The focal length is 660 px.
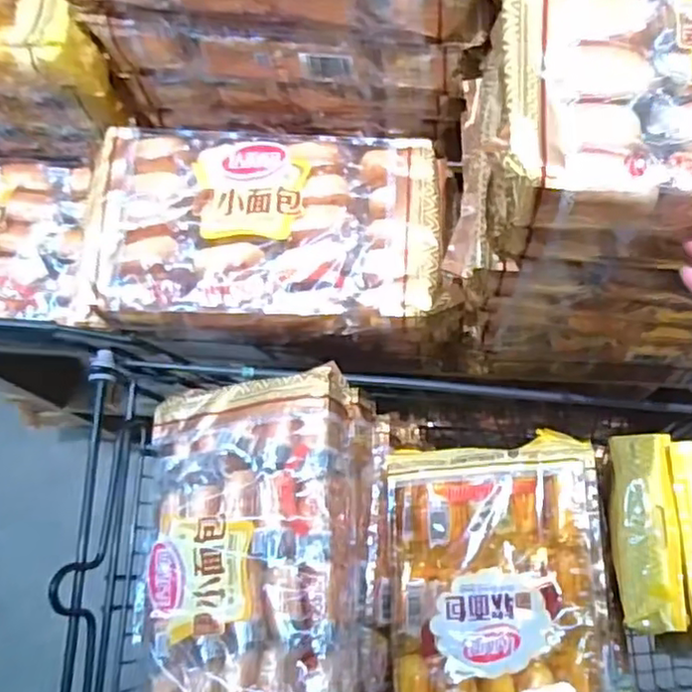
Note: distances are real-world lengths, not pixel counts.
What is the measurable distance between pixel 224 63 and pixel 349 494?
41.6cm

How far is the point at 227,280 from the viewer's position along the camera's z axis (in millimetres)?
662

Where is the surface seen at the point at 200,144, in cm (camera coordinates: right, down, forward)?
(-13.5, -19.5, 71.1)

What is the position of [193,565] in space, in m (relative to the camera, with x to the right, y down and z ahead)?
(-0.132, 0.202, 0.615)

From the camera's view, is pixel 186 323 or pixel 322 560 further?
pixel 186 323

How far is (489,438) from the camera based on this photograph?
0.958 meters

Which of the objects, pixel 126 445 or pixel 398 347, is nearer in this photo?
pixel 126 445

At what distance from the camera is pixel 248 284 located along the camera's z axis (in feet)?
2.160

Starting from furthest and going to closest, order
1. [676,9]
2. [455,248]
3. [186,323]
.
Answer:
[186,323] → [455,248] → [676,9]

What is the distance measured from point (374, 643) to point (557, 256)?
44.4 centimetres

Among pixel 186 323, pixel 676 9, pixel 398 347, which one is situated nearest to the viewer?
pixel 676 9

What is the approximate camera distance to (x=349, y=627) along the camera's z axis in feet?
1.958

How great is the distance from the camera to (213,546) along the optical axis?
2.023 ft

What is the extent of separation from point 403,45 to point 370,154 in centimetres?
12.0

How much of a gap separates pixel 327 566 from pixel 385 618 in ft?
0.488

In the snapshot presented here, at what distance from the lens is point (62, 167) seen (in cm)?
79.1

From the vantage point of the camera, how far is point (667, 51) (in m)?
0.389

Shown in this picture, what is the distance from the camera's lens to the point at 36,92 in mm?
706

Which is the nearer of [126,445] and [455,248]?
[455,248]

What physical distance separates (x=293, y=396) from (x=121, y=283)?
7.53 inches

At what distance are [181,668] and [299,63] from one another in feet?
1.778

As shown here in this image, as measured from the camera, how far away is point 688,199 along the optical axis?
0.374 metres

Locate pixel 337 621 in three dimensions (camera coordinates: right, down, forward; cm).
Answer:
(-0.4, 24.4, 57.1)
